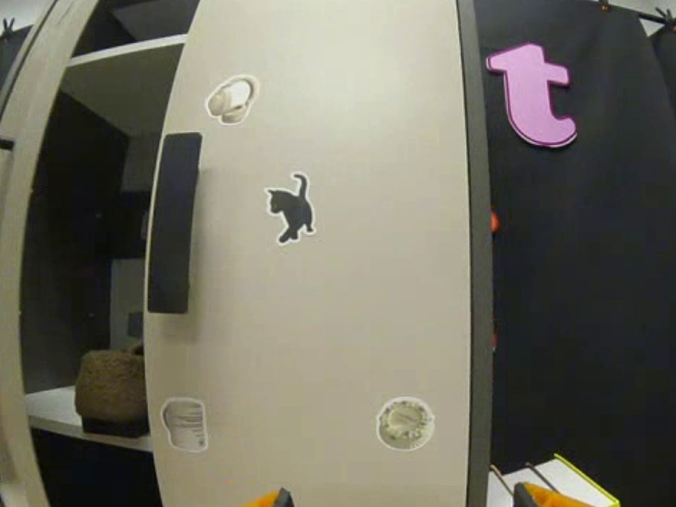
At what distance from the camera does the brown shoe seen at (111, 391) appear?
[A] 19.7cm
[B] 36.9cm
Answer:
B
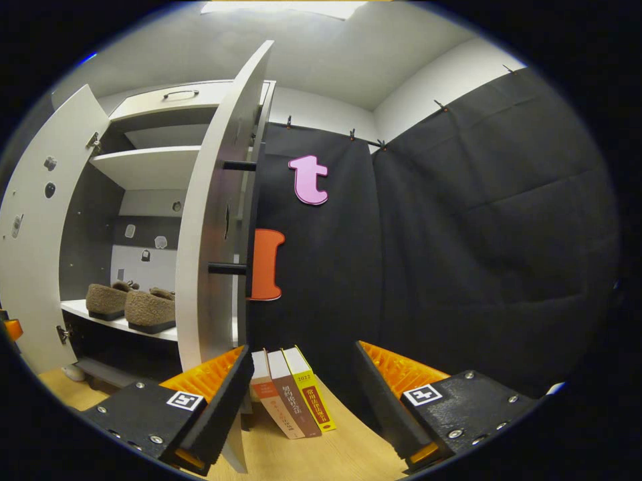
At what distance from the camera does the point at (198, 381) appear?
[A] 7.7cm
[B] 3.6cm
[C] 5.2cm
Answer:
A
